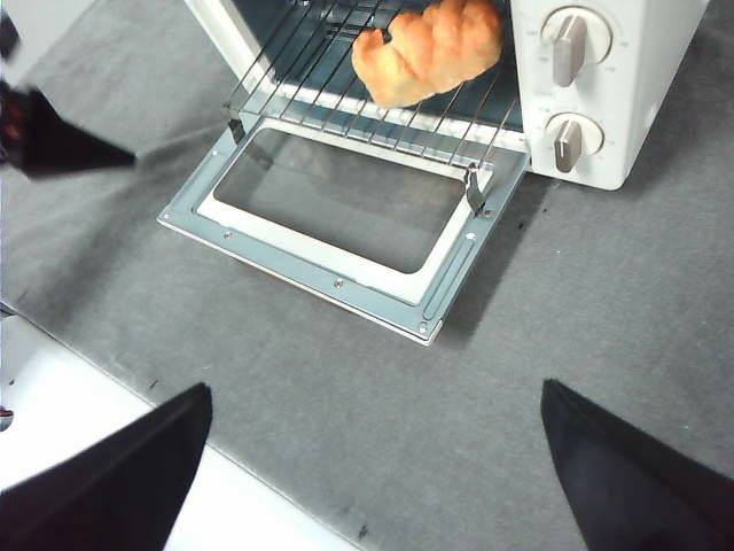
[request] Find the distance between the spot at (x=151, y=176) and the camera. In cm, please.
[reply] 56.6 centimetres.
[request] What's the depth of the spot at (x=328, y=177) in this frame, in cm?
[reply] 49.0 centimetres.
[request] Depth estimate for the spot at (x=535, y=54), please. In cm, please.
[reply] 29.2 centimetres.
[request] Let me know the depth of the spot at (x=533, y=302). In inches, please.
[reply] 14.6 inches.
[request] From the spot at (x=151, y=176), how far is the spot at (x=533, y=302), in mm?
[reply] 426 millimetres.
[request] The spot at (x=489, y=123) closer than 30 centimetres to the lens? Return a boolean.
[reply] False
